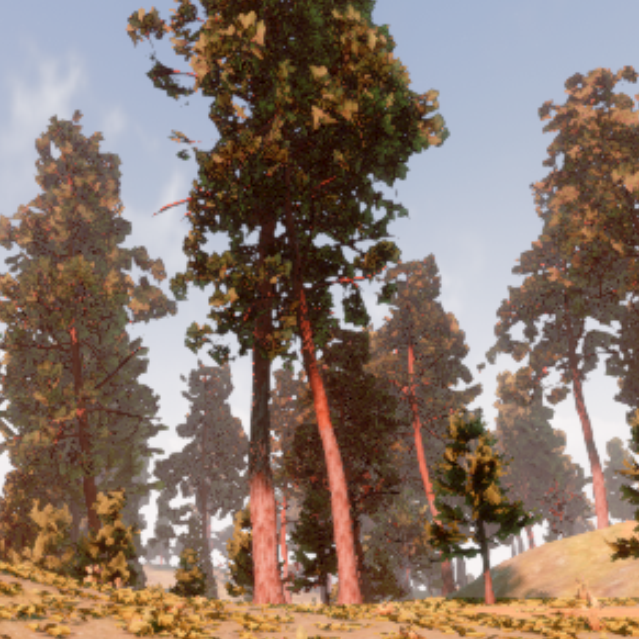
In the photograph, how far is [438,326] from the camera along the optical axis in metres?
78.7

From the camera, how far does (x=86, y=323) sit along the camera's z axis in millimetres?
63529

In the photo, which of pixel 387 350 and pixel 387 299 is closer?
pixel 387 299

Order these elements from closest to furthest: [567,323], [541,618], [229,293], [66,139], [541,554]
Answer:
[541,618] → [229,293] → [541,554] → [66,139] → [567,323]

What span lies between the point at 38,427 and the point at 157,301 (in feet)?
66.5

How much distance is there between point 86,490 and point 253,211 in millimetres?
35487

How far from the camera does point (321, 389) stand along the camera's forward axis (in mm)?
30204

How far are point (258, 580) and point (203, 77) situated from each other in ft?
75.6

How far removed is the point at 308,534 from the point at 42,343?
4771cm

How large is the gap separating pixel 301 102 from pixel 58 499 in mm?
47531

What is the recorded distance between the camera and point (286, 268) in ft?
102

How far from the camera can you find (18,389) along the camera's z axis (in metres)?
64.4

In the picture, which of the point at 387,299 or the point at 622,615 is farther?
the point at 387,299

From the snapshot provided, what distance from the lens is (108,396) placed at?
237ft

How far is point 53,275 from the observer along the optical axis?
58.2m

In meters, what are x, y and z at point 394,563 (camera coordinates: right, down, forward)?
(7.99, 26.90, 76.40)

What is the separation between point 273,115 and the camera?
116 ft

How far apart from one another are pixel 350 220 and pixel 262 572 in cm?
1678

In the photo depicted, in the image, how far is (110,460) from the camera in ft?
226

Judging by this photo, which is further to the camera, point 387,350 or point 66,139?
point 387,350

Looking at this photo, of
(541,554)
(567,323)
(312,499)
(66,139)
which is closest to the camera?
(312,499)

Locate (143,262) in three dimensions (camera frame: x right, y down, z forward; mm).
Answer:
(-18308, -5652, 72284)

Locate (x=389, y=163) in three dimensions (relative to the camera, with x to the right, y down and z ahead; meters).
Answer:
(3.14, -7.60, 39.71)
